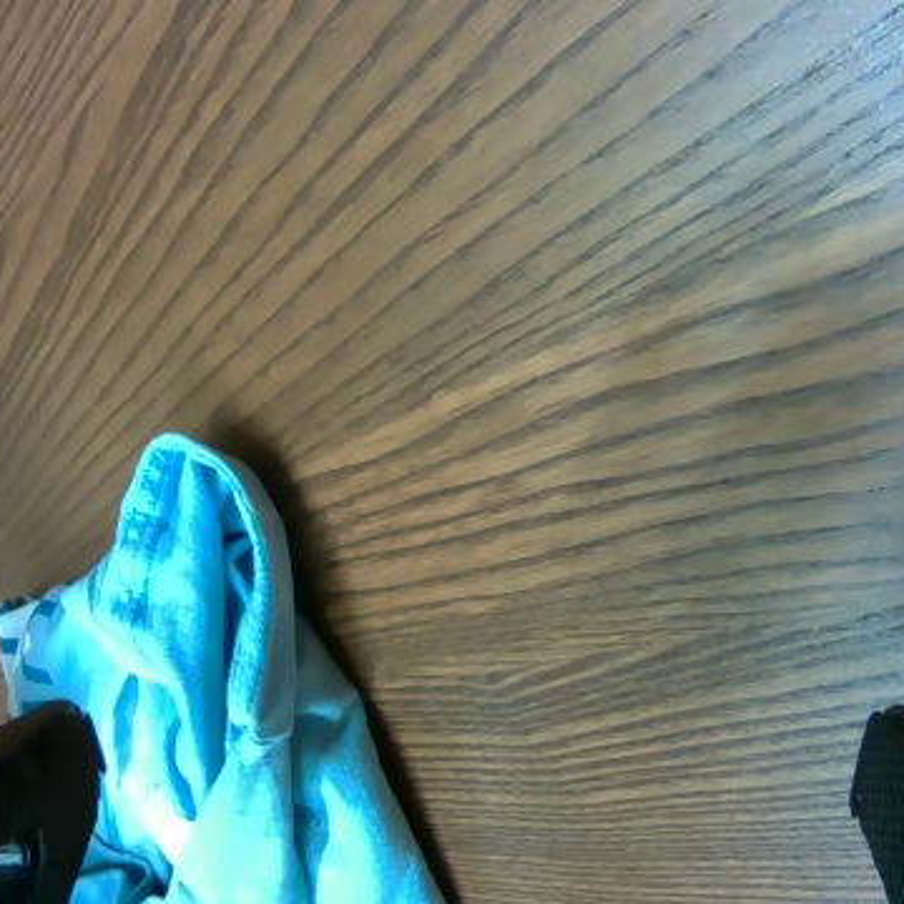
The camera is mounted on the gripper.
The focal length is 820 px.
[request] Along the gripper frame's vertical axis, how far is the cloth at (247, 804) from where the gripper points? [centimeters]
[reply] down: 11.7 cm
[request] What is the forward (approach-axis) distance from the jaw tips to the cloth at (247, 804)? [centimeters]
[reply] 9.6 cm
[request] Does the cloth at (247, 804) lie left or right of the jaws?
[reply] left
